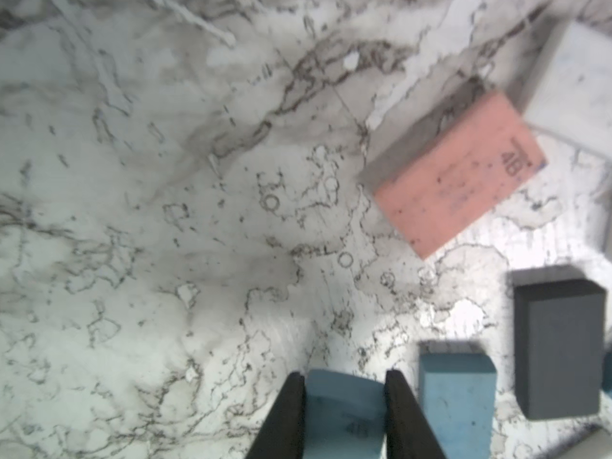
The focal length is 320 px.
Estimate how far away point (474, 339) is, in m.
0.112
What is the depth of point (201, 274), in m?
0.110
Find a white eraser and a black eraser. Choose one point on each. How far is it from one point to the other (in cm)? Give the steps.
White eraser: at (602, 96), depth ≈ 8.2 cm
Black eraser: at (557, 309), depth ≈ 9.9 cm
Gap across the image ≈ 5.6 cm
Depth gap = 9.9 − 8.2 = 1.7 cm
Straight-line distance = √(gap across the image² + depth gap²) = √(5.6² + 1.7²) = 5.9 cm
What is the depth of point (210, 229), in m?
0.106
